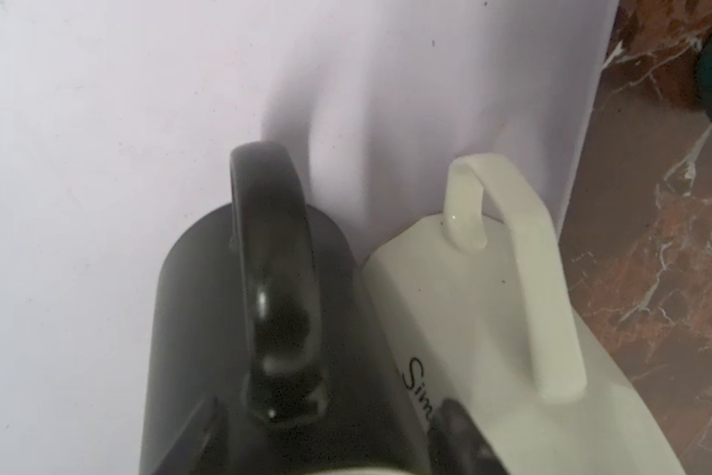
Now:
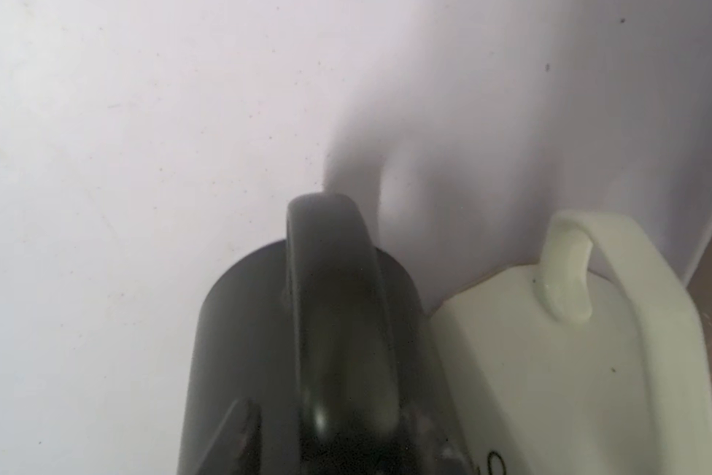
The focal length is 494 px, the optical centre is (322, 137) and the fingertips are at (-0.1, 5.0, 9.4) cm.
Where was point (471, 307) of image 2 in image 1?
[394, 252]
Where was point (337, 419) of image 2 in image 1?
[273, 299]
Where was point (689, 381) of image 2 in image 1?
[544, 266]
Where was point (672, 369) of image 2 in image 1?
[535, 260]
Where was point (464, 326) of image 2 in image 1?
[388, 268]
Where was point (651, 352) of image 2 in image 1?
[517, 250]
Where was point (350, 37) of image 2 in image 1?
[274, 22]
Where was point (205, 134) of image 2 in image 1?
[158, 110]
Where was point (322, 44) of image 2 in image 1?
[252, 28]
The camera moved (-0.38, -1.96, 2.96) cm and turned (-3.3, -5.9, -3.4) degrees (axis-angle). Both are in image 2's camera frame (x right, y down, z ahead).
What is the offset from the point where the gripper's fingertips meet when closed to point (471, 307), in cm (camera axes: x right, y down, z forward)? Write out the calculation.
Same point in image 1: (394, 252)
Lens distortion: small
With the camera's turn undone = (394, 252) rotated by (3.3, 5.9, 3.4) degrees = (439, 230)
Disparity in y = 230 - 307 = -77 px
Pixels from centre = 230 - 137 = 93 px
Depth = (focal length * move down - pixels from centre * move ahead) / disparity = (494 * (-1.96) - 93 * 2.96) / (-77) = (-968.24 - 275.28) / (-77) = -1243.52 / (-77) = 16.1 cm
Right of the camera ≈ 4.9 cm
Down from the camera ≈ 5.2 cm
Offset = (right, down, depth) - fingertips = (4.9, 5.2, 16.1) - (-0.1, 5.0, 9.4) = (5.0, 0.2, 6.7) cm
Between the fingers? no
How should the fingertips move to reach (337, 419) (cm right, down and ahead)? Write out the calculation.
Same point in image 1: (273, 299)
Lens distortion: small
With the camera's turn undone = (273, 299) rotated by (3.3, 5.9, 3.4) degrees = (316, 266)
Disparity in y = 266 - 419 = -153 px
Pixels from centre = 266 - 137 = 129 px
Depth = (focal length * move down - pixels from centre * move ahead) / disparity = (494 * (-1.96) - 129 * 2.96) / (-153) = (-968.24 - 381.84) / (-153) = -1350.08 / (-153) = 8.8 cm
Right of the camera ≈ 0.3 cm
Down from the camera ≈ 4.7 cm
Offset = (right, down, depth) - fingertips = (0.3, 4.7, 8.8) - (-0.1, 5.0, 9.4) = (0.4, -0.3, -0.6) cm
Between the fingers? yes
